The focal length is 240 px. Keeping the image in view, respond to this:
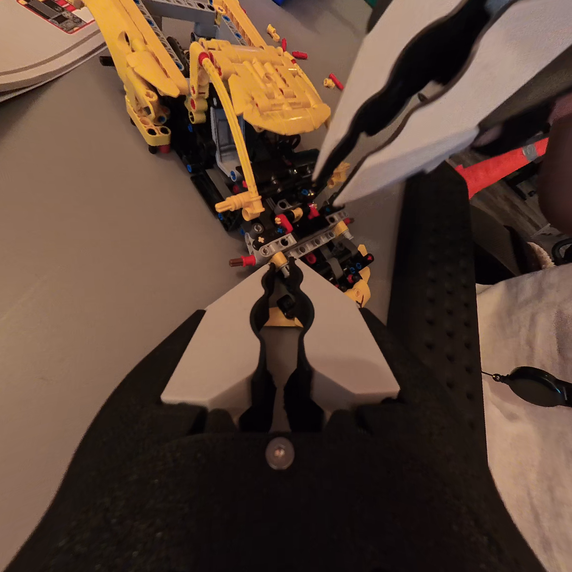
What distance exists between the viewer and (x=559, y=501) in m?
0.163

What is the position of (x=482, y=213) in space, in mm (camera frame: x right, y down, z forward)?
(332, -123, 407)

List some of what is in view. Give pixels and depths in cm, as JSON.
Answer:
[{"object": "instruction booklet", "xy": [46, 46], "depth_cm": 15.5}, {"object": "thin yellow hose", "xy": [235, 133], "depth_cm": 12.2}, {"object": "white sleeve", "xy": [526, 340], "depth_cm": 22.6}, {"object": "grey counter", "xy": [77, 216], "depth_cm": 13.2}]

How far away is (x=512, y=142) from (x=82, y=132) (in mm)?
241

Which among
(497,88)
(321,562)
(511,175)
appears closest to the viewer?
(321,562)

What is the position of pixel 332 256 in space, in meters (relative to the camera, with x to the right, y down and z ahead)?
(0.033, -0.021, 0.172)

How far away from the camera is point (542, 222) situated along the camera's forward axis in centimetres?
273.1

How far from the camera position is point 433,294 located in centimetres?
21.4

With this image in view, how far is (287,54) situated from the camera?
15.4cm

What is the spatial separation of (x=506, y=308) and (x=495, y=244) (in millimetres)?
201

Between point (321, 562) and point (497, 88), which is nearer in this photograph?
point (321, 562)

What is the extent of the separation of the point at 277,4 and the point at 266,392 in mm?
456

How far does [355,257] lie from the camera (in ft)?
0.583

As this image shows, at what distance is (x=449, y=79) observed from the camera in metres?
0.130

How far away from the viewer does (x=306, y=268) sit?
12.2 cm

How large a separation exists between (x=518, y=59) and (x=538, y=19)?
11 millimetres

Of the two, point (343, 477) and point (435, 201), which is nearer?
point (343, 477)

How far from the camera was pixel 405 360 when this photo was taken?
75 millimetres
